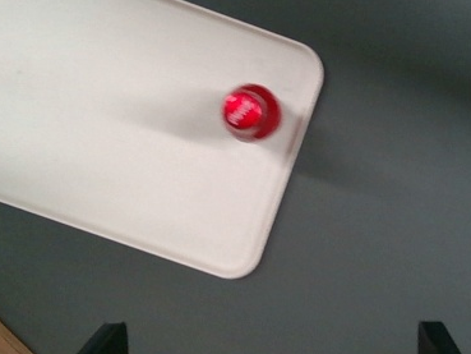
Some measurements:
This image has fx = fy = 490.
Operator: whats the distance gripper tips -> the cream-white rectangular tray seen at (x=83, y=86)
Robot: 44.5 cm, roughly.
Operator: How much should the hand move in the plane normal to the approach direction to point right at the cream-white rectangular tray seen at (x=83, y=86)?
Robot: Move the gripper 21.9 cm left and 8.7 cm up.
